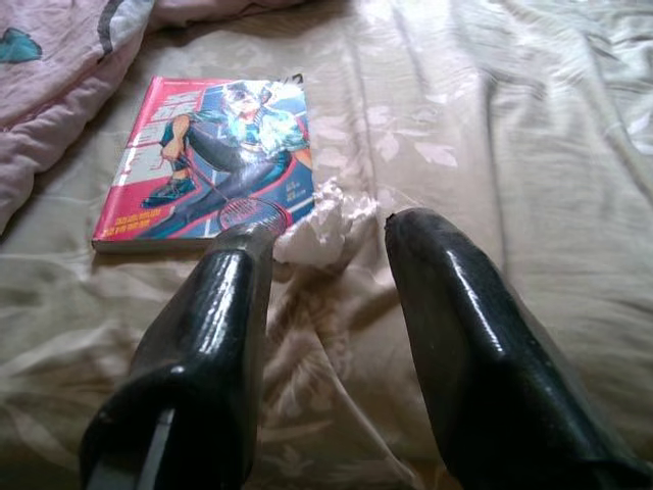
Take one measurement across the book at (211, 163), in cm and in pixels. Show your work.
Physical span ≈ 15.1 cm
Opposite edges: (119, 164), (311, 163)
Span in pixels = √((311 - 119)² + (164 - 163)²) = 192 px
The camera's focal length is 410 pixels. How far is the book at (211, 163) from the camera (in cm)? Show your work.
Depth = focal length × physical span / span in pixels = 410 × 15.1 / 192 = 32.2 cm
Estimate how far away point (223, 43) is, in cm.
48.7
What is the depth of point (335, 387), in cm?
24.3
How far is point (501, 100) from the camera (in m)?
0.442
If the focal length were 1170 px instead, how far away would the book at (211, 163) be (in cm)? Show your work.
Depth = focal length × physical span / span in pixels = 1170 × 15.1 / 192 = 92.0 cm
